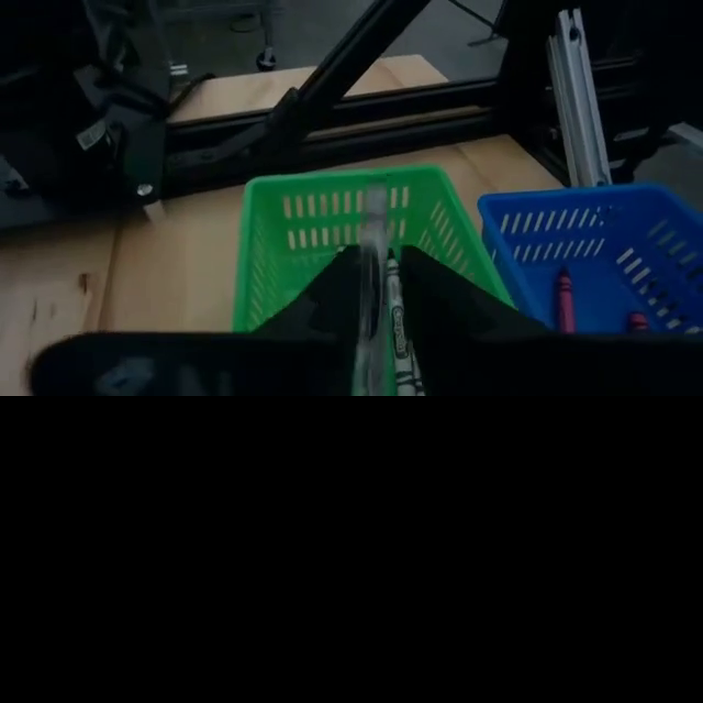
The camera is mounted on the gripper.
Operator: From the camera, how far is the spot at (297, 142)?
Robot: Looks like 26.1 cm.
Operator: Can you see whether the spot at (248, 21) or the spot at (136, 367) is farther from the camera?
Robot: The spot at (248, 21) sits farther back.
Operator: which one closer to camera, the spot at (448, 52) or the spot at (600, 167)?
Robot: The spot at (600, 167).
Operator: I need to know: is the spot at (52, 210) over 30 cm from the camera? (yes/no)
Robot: No.
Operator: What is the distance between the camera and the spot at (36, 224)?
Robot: Depth: 21.5 cm.
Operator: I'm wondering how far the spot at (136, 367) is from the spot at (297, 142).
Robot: Close to 23.5 cm.
